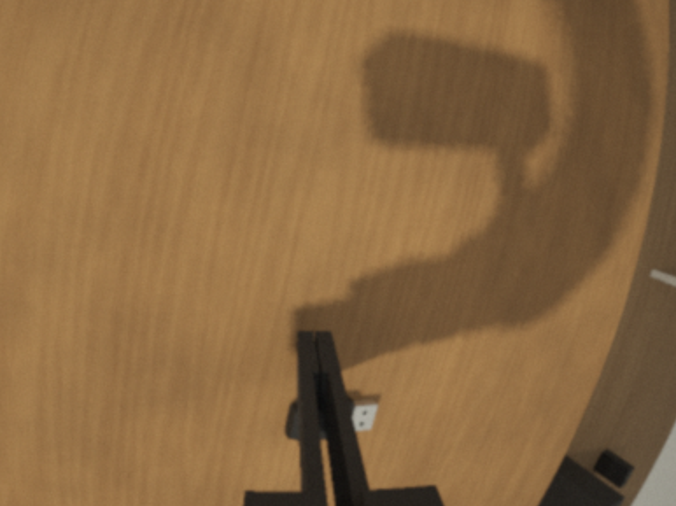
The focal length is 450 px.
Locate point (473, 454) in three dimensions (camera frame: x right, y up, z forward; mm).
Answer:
(78, -110, 225)

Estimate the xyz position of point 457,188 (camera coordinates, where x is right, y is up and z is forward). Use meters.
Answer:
(0.048, 0.026, 0.172)

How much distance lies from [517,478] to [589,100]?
0.239 metres

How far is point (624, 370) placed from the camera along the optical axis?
204.2 cm

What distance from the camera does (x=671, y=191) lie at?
188.5 cm

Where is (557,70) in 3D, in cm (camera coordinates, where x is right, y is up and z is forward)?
(10.8, 8.9, 18.8)

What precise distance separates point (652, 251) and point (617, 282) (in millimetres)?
2144

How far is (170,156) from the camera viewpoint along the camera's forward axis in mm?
120

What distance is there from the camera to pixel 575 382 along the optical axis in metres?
0.263

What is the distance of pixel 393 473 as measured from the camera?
7.74 inches

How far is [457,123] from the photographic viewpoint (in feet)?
0.543

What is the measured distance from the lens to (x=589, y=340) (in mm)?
257

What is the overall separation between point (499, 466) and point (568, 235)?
145 millimetres

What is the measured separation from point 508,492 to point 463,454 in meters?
0.086

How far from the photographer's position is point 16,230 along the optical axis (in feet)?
0.335

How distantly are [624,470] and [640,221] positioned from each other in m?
2.674

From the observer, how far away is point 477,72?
165 millimetres

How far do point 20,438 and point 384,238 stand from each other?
0.480ft
